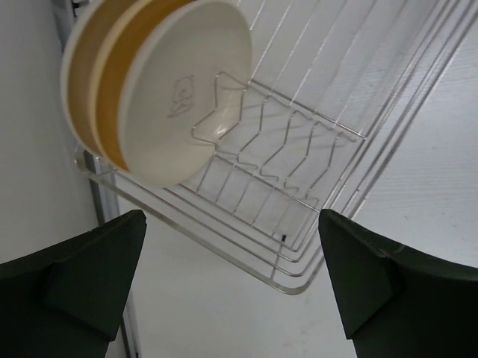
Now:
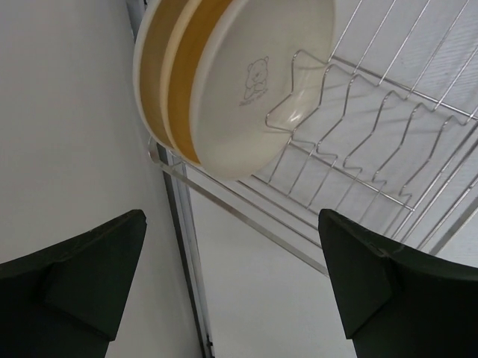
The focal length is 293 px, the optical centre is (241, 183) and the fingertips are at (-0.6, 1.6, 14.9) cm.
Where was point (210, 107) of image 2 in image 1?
[138, 116]
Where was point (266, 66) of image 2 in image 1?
[191, 83]
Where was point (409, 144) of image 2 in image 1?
[314, 156]
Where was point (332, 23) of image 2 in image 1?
[250, 53]
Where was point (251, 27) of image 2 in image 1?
[176, 48]
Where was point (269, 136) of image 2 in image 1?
[196, 148]
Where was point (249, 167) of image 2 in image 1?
[177, 176]
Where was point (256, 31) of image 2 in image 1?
[181, 52]
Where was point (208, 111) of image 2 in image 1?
[135, 120]
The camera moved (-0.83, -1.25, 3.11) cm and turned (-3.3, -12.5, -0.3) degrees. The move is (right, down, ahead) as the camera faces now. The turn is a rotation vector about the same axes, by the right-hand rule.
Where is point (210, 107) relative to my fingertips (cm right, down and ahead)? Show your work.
Match in image 1: (138, 116)
Lens distortion: small
Without the rotation = (138, 116) rotated by (3.3, 12.5, 0.3) degrees = (205, 101)
Disparity in y = 101 - 107 = -6 px, too small to triangulate
Depth by eye ≈ 23.4 cm
Right of the camera = (x - centre x) × depth / focal length = (210 - 241) × 23.4 / 293 = -2.5 cm
Down from the camera = (y - centre y) × depth / focal length = (107 - 183) × 23.4 / 293 = -6.1 cm
From the fingertips = (right, down, depth) - fingertips = (-2.5, -6.1, 23.4) - (-0.6, 1.6, 14.9) = (-1.9, -7.7, 8.5) cm
Between the fingers? no
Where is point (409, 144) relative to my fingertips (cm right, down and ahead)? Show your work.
Match in image 1: (314, 156)
Lens distortion: small
Without the rotation = (314, 156) rotated by (3.3, 12.5, 0.3) degrees = (388, 136)
Disparity in x = 388 - 409 = -21 px
Pixels from centre = 388 - 241 = 147 px
Depth = (focal length × move right - pixels from centre × move ahead) / disparity = (293 × (-0.83) - 147 × 3.11) / (-21) = (-243.19 - 457.17) / (-21) = -700.36 / (-21) = 33.4 cm
Right of the camera ≈ 19.5 cm
Down from the camera ≈ -4.5 cm
From the fingertips = (right, down, depth) - fingertips = (19.5, -4.5, 33.4) - (-0.6, 1.6, 14.9) = (20.1, -6.1, 18.5) cm
Between the fingers? no
